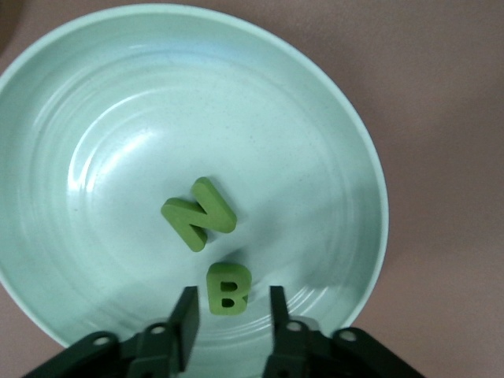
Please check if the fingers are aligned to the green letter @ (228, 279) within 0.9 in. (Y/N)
Y
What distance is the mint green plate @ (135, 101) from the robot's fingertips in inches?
4.5 in
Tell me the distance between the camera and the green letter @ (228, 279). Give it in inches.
6.5 in
